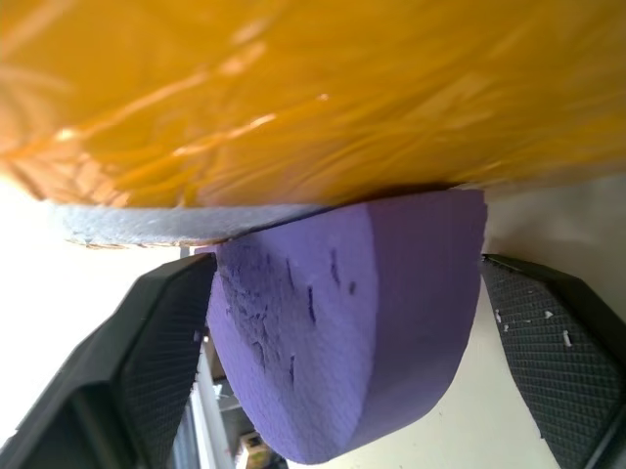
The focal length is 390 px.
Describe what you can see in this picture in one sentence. A purple block with small dents in it sits between two dark, textured gripper fingers, beneath something covered in shiny orange-brown tape or plastic, with a pale surface behind.
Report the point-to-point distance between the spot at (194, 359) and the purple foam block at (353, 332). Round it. 4 cm.
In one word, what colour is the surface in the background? White
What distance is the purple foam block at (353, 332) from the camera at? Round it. 6 cm.
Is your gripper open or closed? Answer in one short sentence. It is partly open, with its fingers on either side of an object.
